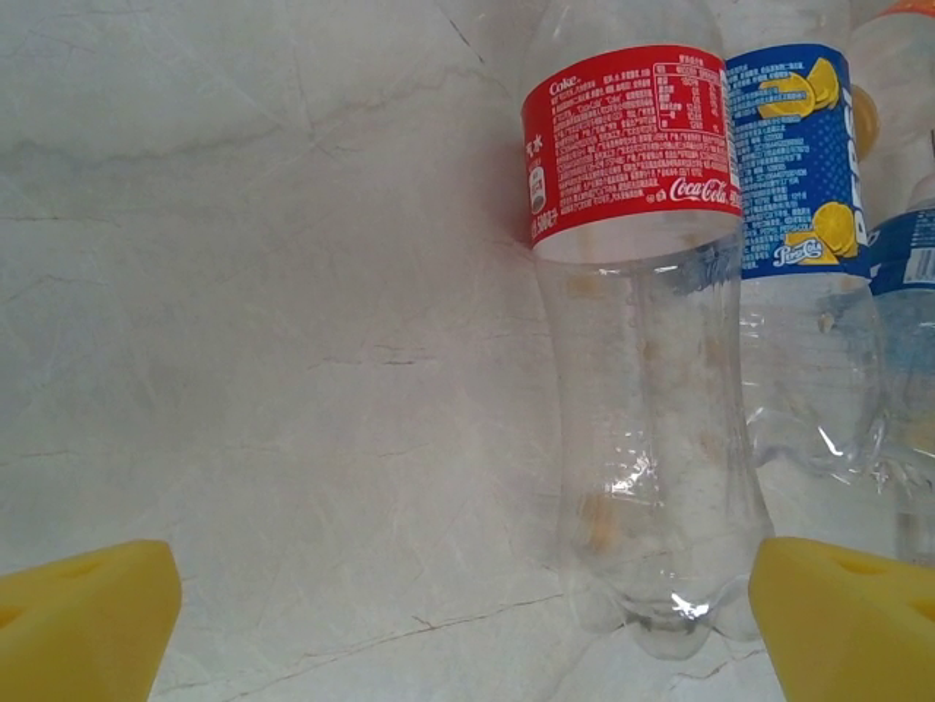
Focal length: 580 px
> Starting at the blue-capped bottle located at x=810, y=325 and applying the offset to the red label located at x=628, y=135 twice, on which side of the red label located at x=628, y=135 do you land, right or left?
left
> Which direction, left or right, in the image should the blue label located at x=791, y=91 be carried to place it onto the red label located at x=628, y=135?
left
